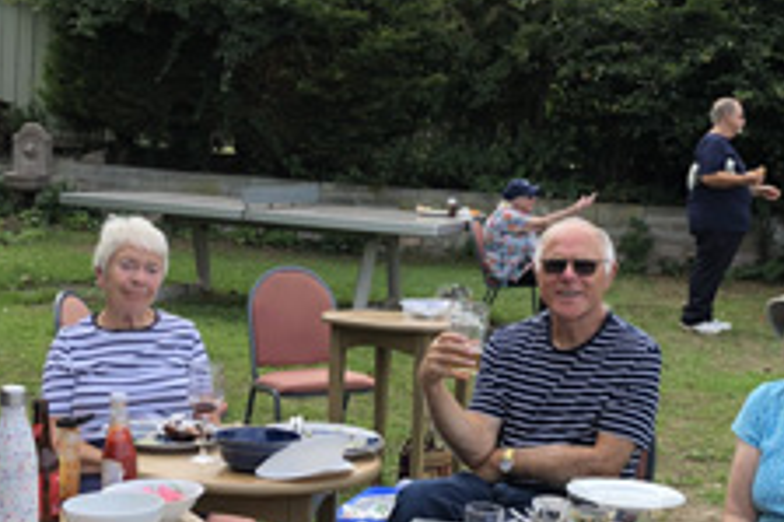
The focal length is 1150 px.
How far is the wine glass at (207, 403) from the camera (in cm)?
346.7
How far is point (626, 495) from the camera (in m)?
2.844
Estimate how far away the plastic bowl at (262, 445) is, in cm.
311.2
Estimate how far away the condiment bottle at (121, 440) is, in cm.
304.7
